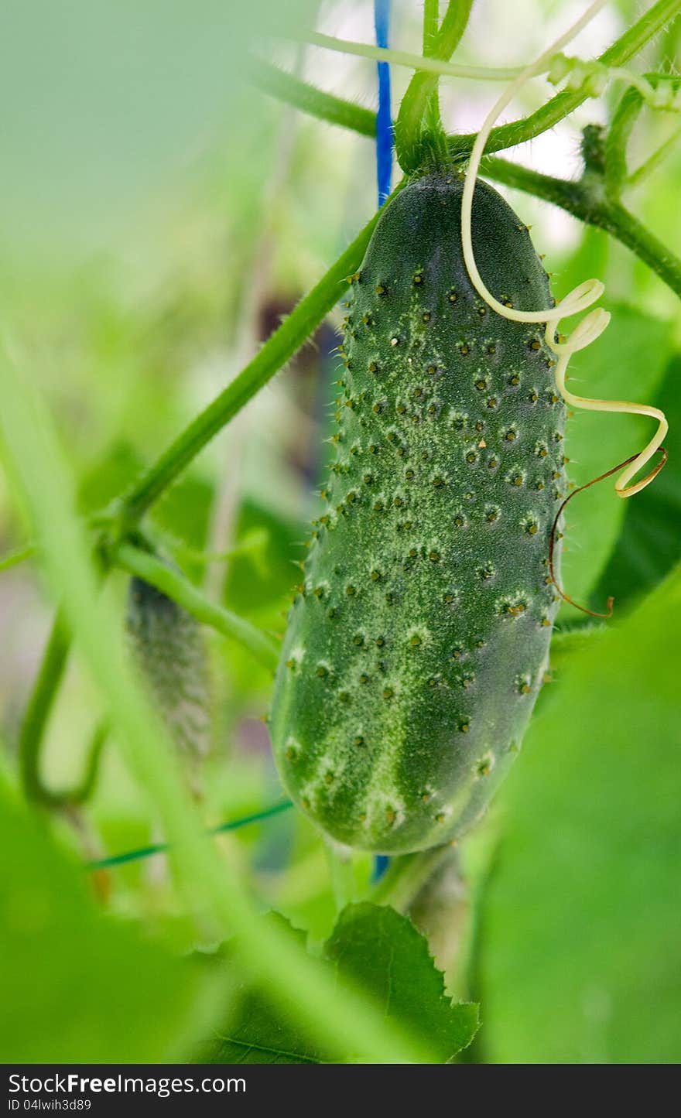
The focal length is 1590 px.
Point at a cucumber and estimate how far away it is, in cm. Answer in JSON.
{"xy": [427, 537], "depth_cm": 25.3}
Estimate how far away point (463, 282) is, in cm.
24.9
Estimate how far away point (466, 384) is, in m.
0.250
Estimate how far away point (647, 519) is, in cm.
35.2
